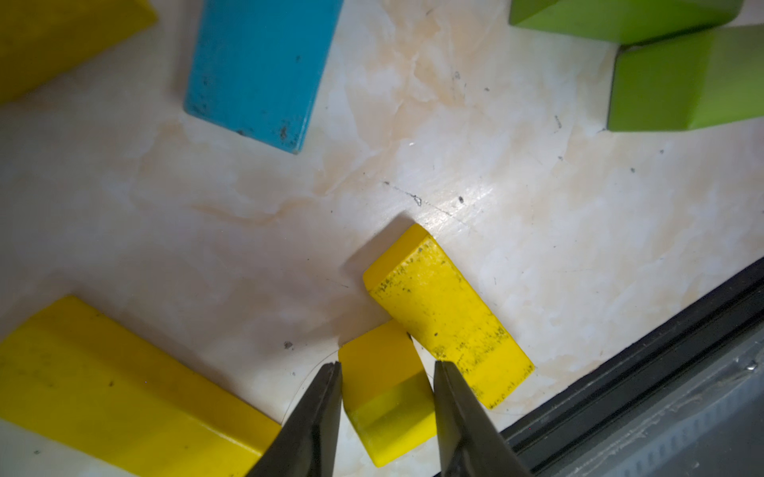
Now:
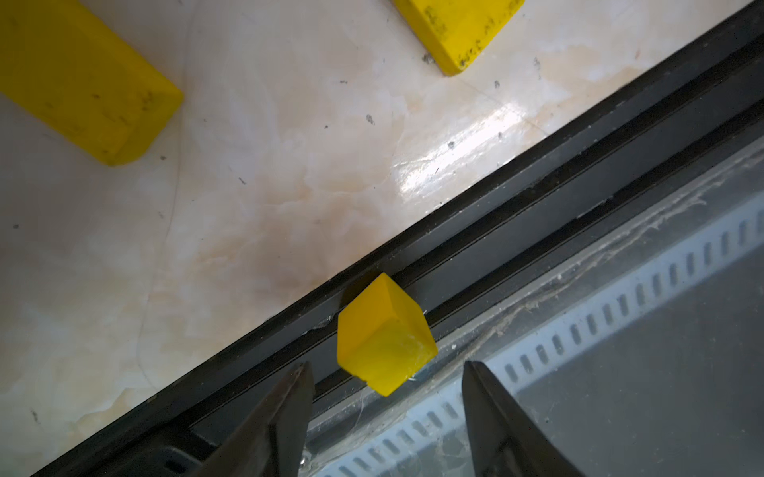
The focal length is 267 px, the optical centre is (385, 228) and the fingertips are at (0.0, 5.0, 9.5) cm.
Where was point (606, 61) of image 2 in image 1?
[581, 359]
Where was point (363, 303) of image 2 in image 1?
out of view
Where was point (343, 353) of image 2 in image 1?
out of view
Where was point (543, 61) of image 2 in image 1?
[540, 366]
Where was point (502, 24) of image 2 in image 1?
[519, 383]
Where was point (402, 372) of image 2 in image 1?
out of view
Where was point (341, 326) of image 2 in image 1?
out of view
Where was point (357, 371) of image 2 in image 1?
out of view
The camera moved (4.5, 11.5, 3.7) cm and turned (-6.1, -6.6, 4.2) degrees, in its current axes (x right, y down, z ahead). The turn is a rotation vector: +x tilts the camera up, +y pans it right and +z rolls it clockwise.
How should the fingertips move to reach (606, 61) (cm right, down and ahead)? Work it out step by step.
In image 1: (581, 359)
Lens distortion: small
With the camera's turn undone = (581, 359) rotated by (6.1, 6.6, -4.2) degrees = (631, 320)
Parallax in y = 320 - 61 = 259 px
Pixels from centre = 320 - 228 = 92 px
Depth = (focal length × move down - pixels from centre × move ahead) / parallax = (267 × 11.5 - 92 × 3.7) / 259 = (3070.5 - 340.4) / 259 = 2730.1 / 259 = 10.5 cm
Right of the camera ≈ 8.7 cm
Down from the camera ≈ -6.2 cm
From the fingertips = (right, down, depth) - fingertips = (8.7, -6.2, 10.5) - (0.0, 5.0, 9.5) = (8.7, -11.2, 1.0) cm
Would closing now pinch that exact spot? no
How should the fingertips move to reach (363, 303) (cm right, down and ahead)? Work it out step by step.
In image 1: out of view, so can't triangulate
Depth by eye ≈ 11.7 cm
Right of the camera ≈ -0.9 cm
Down from the camera ≈ 3.1 cm
From the fingertips = (right, down, depth) - fingertips = (-0.9, 3.1, 11.7) - (0.0, 5.0, 9.5) = (-0.9, -1.9, 2.2) cm
Would closing now pinch that exact spot? no
